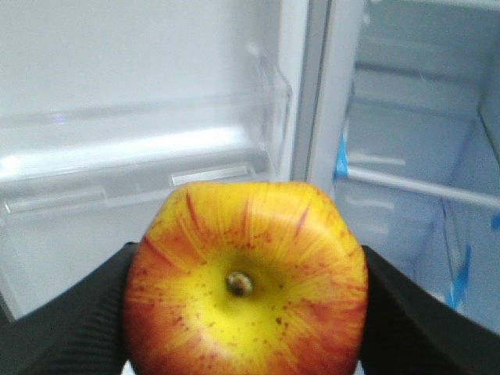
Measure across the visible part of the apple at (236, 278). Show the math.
Physical size: about 5.6 cm
Endpoints: (127, 278), (366, 278)
Apparent size = 366 - 127 = 239 px
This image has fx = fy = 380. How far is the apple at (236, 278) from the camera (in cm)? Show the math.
Depth = focal length * physical size / apparent size = 380 * 5.6 / 239 = 8.9 cm
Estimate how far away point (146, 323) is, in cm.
7.7
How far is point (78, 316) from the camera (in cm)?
7.6
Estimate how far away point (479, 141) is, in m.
0.84
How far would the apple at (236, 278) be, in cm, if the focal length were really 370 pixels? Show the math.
Depth = focal length * physical size / apparent size = 370 * 5.6 / 239 = 8.7 cm
